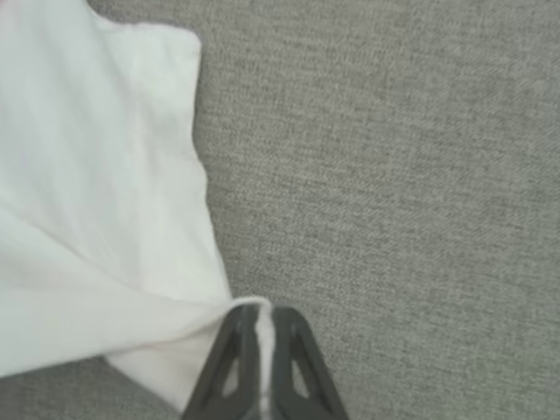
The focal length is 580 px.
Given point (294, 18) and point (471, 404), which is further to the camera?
point (294, 18)

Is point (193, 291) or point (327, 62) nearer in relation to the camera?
point (193, 291)

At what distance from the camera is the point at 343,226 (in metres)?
0.14

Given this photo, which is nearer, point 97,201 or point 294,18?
point 97,201

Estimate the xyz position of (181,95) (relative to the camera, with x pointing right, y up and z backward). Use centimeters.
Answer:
(-2.5, 2.9, -14.9)

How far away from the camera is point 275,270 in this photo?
5.64 inches

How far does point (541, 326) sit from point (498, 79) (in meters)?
0.06

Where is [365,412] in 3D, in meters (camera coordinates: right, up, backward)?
(0.021, -0.049, -0.136)

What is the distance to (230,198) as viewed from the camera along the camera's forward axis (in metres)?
0.15

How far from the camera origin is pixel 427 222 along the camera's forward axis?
0.474ft

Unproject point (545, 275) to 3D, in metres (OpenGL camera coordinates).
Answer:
(0.064, -0.016, -0.141)

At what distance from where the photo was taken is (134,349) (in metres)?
0.12

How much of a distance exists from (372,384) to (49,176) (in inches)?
3.66

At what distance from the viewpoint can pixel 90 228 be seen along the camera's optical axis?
0.13 meters

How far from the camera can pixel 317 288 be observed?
0.14 meters

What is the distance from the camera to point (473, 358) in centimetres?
13.8

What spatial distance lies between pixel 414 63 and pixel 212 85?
0.05 metres

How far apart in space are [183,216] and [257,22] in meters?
0.06

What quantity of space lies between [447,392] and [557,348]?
0.091 feet

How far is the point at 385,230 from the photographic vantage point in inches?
5.69
